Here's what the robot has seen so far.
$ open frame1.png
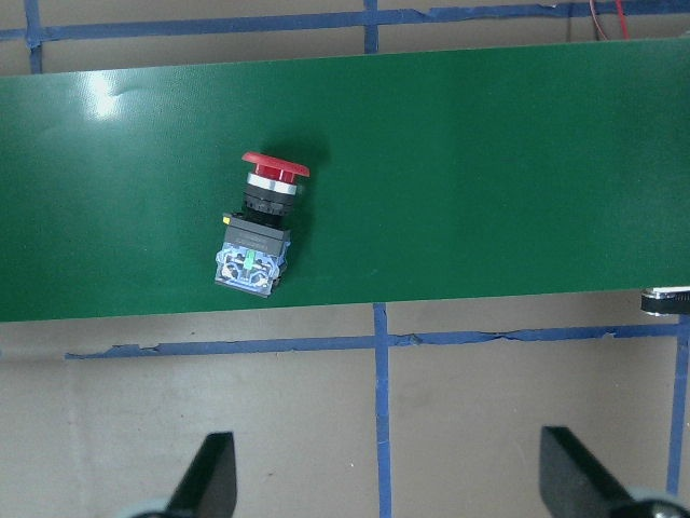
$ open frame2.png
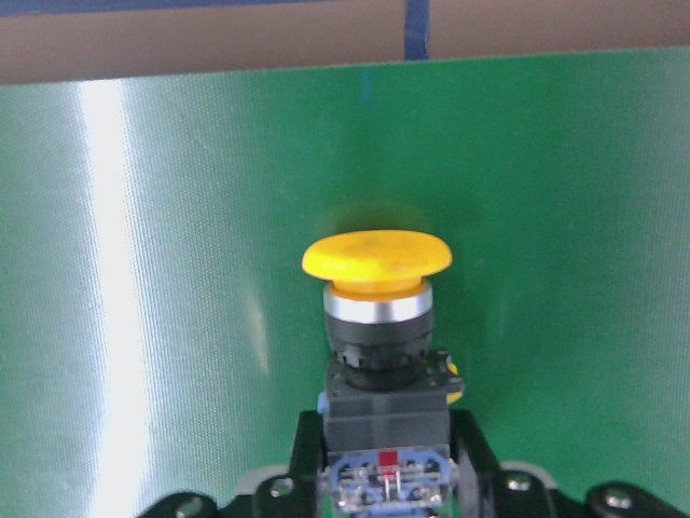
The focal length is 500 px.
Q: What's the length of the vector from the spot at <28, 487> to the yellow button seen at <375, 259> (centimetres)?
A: 14.4cm.
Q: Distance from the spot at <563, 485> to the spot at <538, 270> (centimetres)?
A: 7.2cm.
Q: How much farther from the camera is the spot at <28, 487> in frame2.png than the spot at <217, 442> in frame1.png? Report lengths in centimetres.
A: 3.3cm.
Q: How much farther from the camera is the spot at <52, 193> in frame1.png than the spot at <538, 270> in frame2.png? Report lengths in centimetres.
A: 15.4cm.
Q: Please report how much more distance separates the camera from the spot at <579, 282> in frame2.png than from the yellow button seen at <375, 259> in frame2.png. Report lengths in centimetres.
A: 2.2cm.
